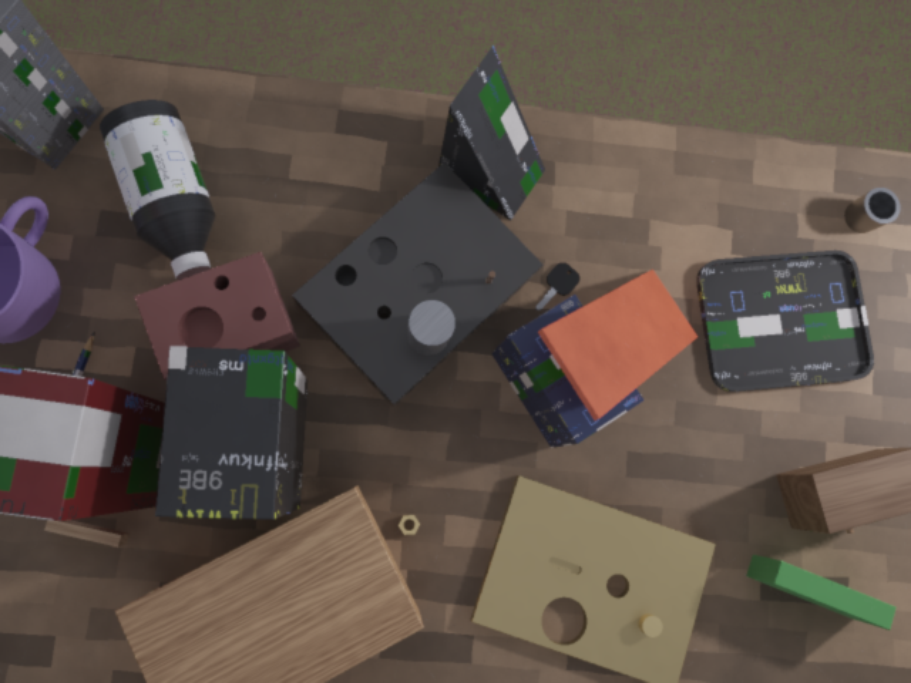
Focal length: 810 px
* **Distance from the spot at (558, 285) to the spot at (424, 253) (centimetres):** 13.2
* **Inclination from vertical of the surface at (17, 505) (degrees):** 90
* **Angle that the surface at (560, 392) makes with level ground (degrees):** 0
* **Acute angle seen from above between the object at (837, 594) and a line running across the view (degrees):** 22
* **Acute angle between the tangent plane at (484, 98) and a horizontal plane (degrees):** 60
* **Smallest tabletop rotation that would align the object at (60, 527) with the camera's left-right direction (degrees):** 13
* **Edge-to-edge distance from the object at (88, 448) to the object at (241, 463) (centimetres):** 3.6
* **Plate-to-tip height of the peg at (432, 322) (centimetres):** 5.7
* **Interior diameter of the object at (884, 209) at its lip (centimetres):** 2.7
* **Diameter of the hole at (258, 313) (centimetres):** 1.2
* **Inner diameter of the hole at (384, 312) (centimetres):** 1.2
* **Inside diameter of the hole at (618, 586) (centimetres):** 2.1
